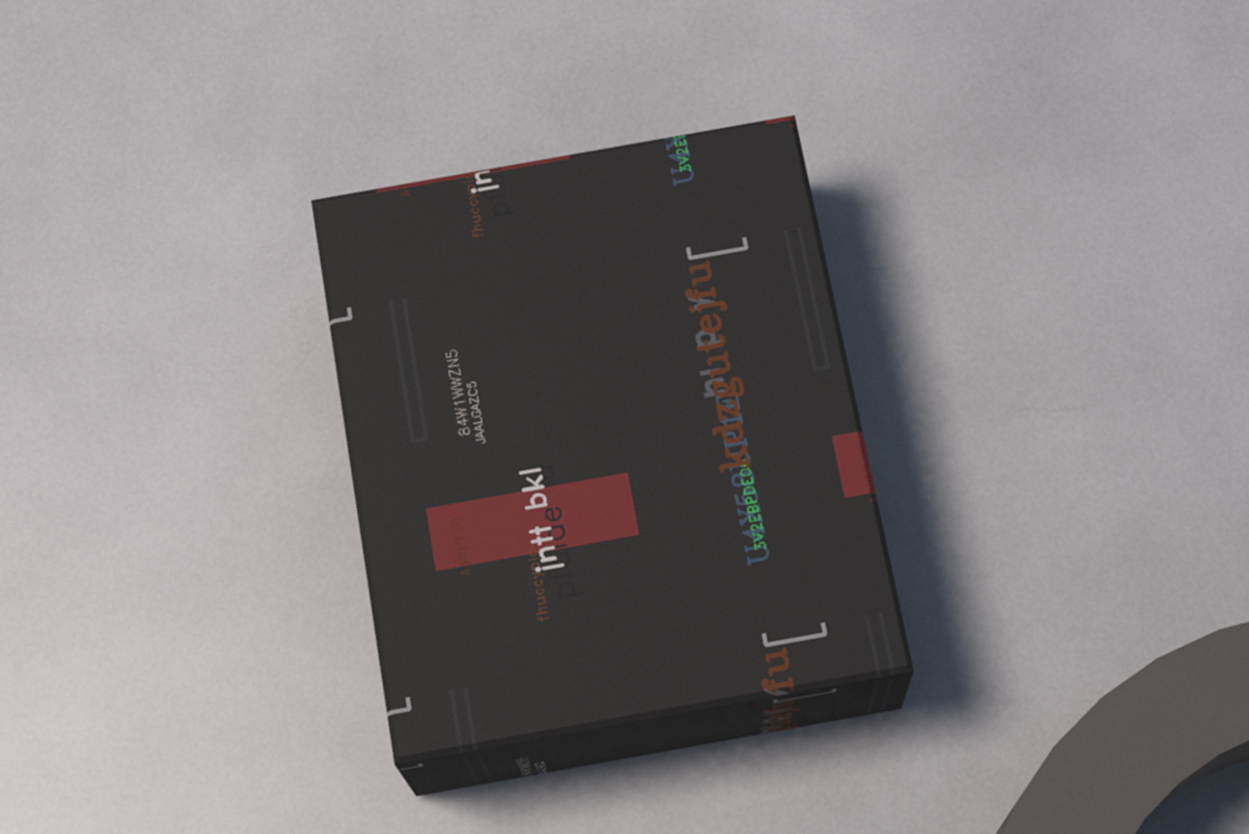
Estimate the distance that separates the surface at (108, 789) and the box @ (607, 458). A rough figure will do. 9 cm.
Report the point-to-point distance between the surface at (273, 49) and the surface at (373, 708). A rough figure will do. 11 cm.
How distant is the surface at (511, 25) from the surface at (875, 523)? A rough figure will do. 11 cm.
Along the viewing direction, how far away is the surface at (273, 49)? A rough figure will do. 40 cm.
